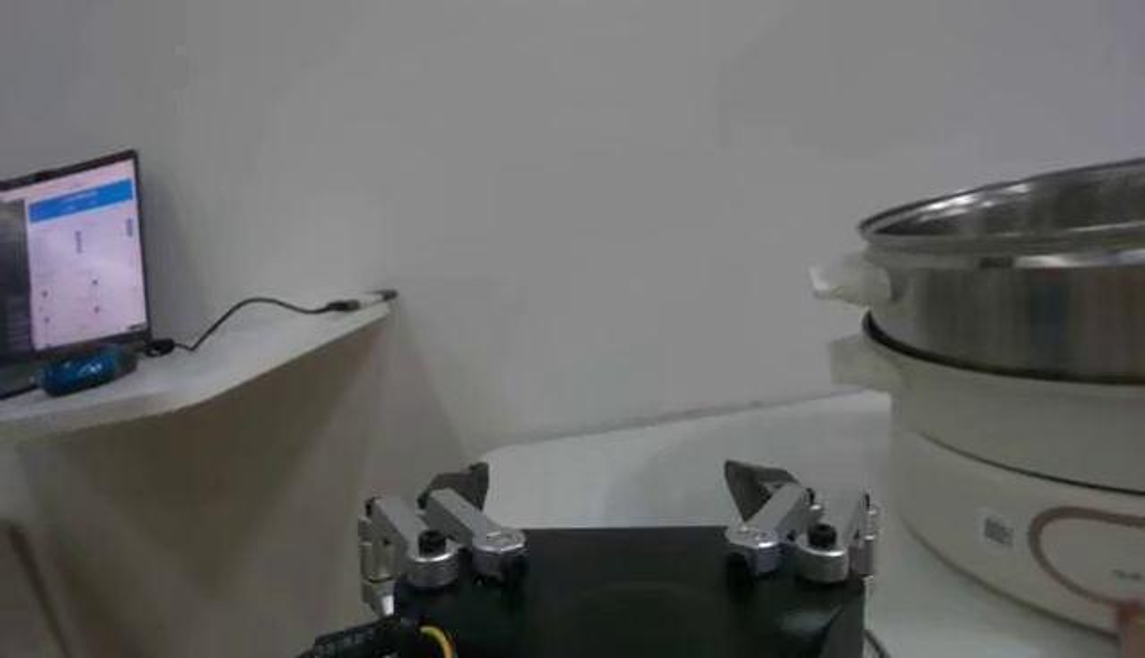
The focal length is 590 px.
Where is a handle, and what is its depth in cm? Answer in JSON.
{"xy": [848, 279], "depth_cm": 38.0}
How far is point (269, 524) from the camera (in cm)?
86.2
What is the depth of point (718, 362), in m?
0.708
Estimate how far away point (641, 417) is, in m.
0.739
